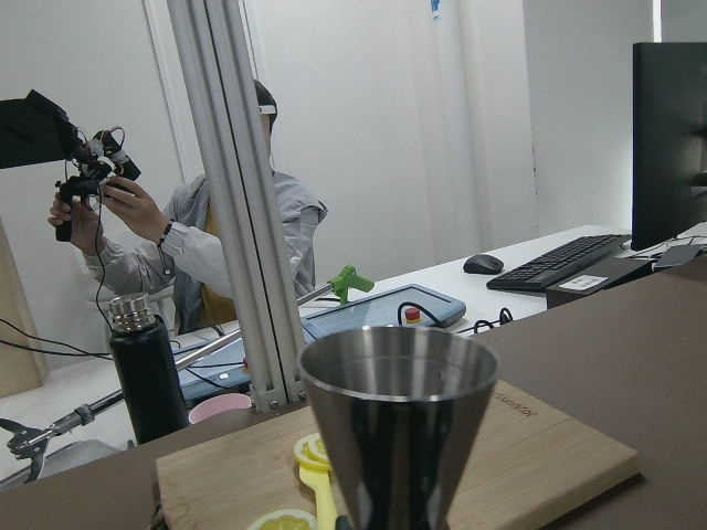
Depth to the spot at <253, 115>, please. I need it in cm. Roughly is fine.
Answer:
50 cm
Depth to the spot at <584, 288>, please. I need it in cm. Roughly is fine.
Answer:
88 cm
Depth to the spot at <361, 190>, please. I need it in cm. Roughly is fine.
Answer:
270 cm
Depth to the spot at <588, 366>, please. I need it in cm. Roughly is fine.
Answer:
55 cm
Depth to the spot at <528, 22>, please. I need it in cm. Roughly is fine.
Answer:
212 cm
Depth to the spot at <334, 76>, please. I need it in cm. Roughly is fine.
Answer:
254 cm
